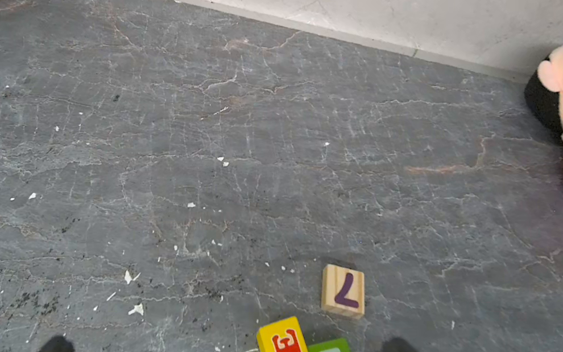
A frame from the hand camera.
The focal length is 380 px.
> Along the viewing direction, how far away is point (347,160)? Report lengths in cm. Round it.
around 39 centimetres
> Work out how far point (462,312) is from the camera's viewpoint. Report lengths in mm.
around 340 millimetres
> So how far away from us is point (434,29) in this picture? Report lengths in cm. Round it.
around 50 centimetres
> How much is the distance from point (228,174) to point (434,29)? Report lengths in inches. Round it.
around 13 inches
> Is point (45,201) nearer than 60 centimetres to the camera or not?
yes
